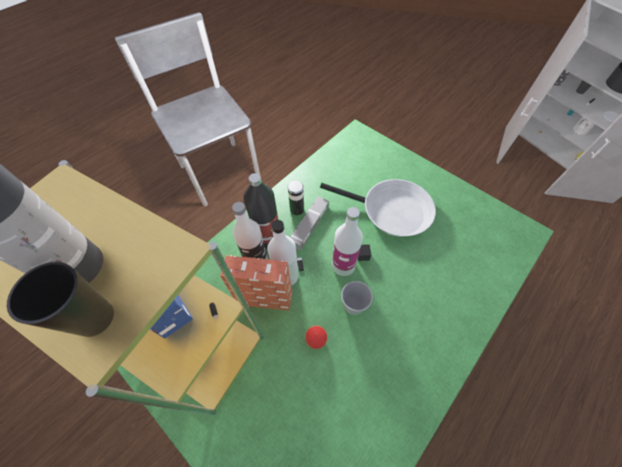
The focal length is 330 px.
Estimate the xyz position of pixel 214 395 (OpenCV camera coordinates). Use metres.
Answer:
(-0.253, 0.422, 0.853)

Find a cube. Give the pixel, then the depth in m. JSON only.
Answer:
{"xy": [365, 253], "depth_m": 1.038}

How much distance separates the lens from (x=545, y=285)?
1765 millimetres

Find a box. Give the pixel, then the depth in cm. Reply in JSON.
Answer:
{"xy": [261, 282], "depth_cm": 81.0}

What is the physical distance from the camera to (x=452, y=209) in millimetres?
1171

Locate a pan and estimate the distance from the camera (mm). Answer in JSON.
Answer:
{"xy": [395, 206], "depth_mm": 1175}

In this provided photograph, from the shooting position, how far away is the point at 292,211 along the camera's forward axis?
44.94 inches

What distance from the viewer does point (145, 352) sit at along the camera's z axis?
25.79 inches

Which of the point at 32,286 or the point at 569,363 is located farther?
the point at 569,363

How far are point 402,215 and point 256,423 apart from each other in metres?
0.784

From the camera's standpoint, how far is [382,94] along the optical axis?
260.7cm

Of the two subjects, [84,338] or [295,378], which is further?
[295,378]

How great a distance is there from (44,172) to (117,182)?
524mm

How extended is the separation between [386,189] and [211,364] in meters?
0.816

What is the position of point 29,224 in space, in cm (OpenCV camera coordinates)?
(-29.8, -0.9, 34.5)

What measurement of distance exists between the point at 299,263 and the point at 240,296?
0.422 m

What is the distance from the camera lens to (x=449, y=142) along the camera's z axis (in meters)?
2.325

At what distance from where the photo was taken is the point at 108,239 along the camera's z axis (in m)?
0.484

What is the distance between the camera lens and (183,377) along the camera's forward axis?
63.0cm
